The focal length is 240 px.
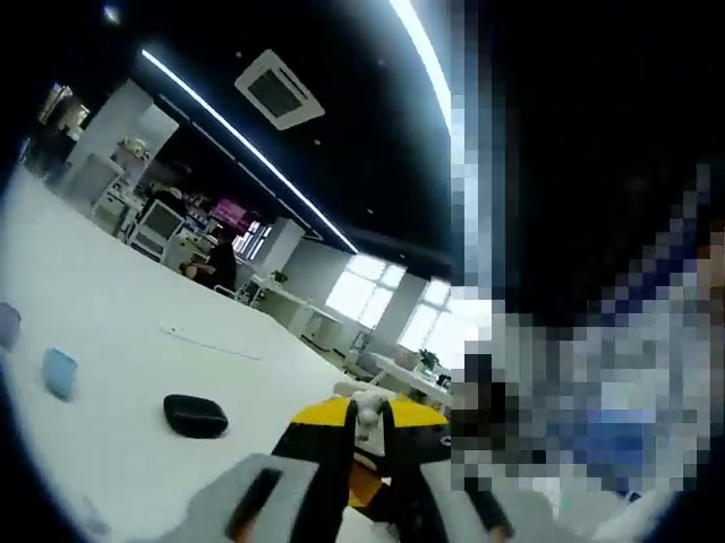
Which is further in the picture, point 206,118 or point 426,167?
point 206,118

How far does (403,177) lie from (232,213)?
2311mm

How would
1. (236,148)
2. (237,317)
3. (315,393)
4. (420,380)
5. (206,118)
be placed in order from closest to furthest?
(315,393) → (237,317) → (420,380) → (206,118) → (236,148)

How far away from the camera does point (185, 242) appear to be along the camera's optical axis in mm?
2382

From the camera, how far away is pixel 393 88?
4.811ft

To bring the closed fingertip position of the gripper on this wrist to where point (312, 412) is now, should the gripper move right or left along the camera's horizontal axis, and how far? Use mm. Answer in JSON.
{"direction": "left", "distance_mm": 22}

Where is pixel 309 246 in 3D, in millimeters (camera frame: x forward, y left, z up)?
(7115, 1790, 1256)

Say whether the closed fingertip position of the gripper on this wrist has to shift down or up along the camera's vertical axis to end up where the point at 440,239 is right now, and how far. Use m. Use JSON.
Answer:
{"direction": "up", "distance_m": 0.815}

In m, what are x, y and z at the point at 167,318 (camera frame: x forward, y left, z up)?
(0.414, 0.477, -0.075)

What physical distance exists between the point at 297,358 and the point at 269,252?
20.244 feet

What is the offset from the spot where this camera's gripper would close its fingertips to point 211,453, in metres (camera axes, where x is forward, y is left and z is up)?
(0.060, 0.183, -0.146)

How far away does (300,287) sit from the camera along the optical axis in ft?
21.583

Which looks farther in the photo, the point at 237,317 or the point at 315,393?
the point at 237,317

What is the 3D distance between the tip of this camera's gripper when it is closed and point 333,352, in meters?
5.436

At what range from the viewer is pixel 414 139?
1980 mm

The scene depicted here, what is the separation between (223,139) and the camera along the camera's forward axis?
351.6 centimetres

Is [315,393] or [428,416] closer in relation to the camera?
[428,416]

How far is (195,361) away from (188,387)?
0.100 metres

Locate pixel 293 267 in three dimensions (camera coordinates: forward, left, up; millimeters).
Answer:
(6962, 2239, 587)

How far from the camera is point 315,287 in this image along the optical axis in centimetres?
638.2

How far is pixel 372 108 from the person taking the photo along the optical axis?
5.837 ft

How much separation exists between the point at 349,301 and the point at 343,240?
152.8cm

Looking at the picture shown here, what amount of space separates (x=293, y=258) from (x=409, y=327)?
4.180 m

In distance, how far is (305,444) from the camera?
6.9 cm

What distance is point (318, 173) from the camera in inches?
133.69

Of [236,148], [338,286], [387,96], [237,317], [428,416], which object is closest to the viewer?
[428,416]

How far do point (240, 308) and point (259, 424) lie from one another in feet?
2.725
